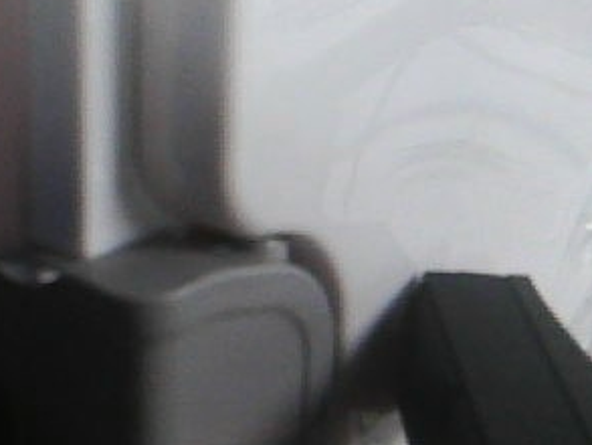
Pixel <449, 174> or the grey latch seen at <213, 407>, farther from camera?
Answer: Pixel <449, 174>.
Pixel <243, 37> or pixel <469, 219>, farther from camera?
Answer: Pixel <469, 219>.
Pixel <586, 100> or pixel <11, 292>, farther from camera?
Answer: Pixel <586, 100>.
need distance the grey latch seen at <213, 407> to pixel <243, 37>
Answer: 34 millimeters.
What's the camera depth reading for pixel <342, 158>?
Answer: 104 millimeters.
Give me the depth of pixel <170, 377>.
Answer: 87 millimeters.
Estimate, in the real 3D scene, the distance from pixel <469, 219> to pixel <11, 292>.
Answer: 62 millimeters.
Tell me the distance between pixel <586, 100> and pixel <342, 158>.
Answer: 55 millimeters.
